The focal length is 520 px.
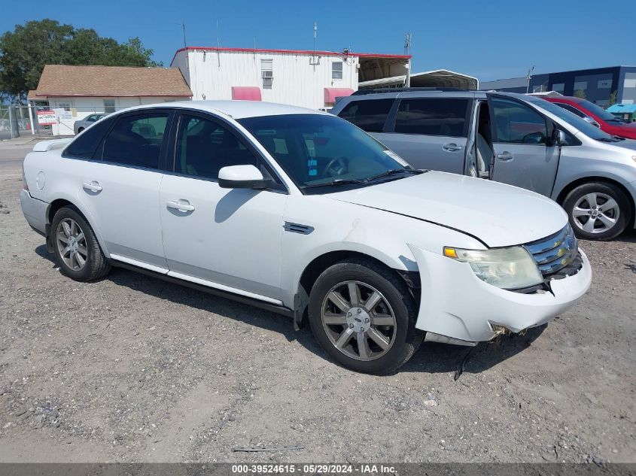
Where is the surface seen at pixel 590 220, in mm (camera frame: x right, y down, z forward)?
(3417, -217, 6574)

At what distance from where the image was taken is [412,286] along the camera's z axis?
318 centimetres

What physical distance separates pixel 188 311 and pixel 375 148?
2.18 m

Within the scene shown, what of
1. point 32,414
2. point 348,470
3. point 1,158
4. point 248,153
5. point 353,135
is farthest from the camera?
point 1,158

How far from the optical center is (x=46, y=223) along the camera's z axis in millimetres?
5258

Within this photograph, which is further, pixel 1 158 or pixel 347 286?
pixel 1 158

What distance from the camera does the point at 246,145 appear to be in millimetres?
3920

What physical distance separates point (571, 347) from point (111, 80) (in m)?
43.1

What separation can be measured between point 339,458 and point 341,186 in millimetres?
1835

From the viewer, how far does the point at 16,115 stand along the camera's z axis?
1519 inches

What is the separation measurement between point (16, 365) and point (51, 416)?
0.82 metres

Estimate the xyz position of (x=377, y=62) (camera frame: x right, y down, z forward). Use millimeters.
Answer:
(4558, -13501, 40188)

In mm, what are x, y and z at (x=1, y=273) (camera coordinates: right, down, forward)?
(-3383, 378, 5598)

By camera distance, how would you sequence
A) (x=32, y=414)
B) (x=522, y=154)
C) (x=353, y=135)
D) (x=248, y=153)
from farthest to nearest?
(x=522, y=154) > (x=353, y=135) > (x=248, y=153) > (x=32, y=414)

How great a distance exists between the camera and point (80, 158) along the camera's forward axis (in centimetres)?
499

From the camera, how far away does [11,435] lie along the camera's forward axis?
2934 millimetres

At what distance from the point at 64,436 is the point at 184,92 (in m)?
38.9

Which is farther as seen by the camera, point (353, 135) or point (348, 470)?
point (353, 135)

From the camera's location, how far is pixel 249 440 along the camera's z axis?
286cm

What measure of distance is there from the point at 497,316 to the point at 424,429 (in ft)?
2.50

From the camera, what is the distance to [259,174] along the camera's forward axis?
3.62 meters

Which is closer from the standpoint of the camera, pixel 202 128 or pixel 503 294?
pixel 503 294

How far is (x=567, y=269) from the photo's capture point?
11.2ft
